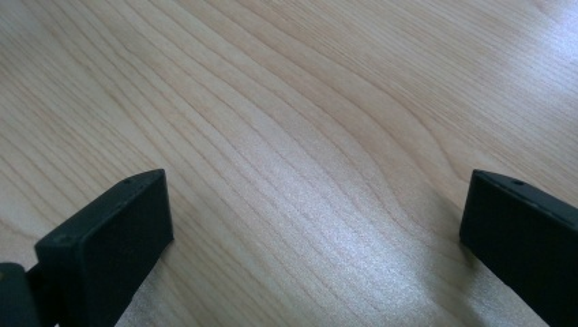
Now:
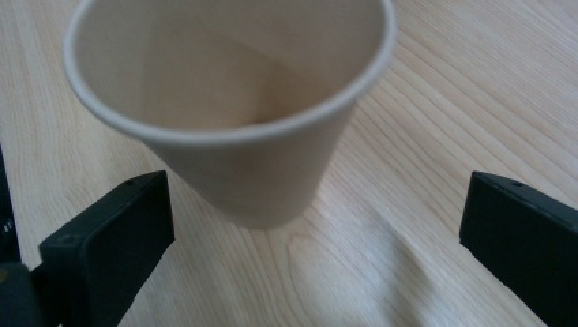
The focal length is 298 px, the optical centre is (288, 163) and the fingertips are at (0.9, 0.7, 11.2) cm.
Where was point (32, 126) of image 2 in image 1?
out of view
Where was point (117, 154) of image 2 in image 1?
out of view
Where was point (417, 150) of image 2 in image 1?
[117, 45]
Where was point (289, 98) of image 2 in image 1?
out of view
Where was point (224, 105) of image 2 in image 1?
out of view
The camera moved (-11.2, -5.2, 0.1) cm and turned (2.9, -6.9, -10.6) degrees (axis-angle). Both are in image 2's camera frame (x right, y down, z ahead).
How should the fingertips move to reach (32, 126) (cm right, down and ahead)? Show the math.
Match in image 1: out of view, so can't triangulate
Depth ≈ 15.8 cm
Right of the camera ≈ -13.8 cm
Down from the camera ≈ -2.0 cm
Offset = (right, down, depth) - fingertips = (-13.8, -2.0, 15.8) - (0.9, 0.7, 11.2) = (-14.7, -2.7, 4.6) cm
Between the fingers? no
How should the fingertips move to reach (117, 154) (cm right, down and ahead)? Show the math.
Match in image 1: out of view, so can't triangulate
Depth ≈ 14.8 cm
Right of the camera = (x - centre x) * depth / focal length = (117 - 288) * 14.8 / 298 = -8.5 cm
Down from the camera = (y - centre y) * depth / focal length = (154 - 163) * 14.8 / 298 = -0.4 cm
Offset = (right, down, depth) - fingertips = (-8.5, -0.4, 14.8) - (0.9, 0.7, 11.2) = (-9.4, -1.1, 3.6) cm
Between the fingers? no
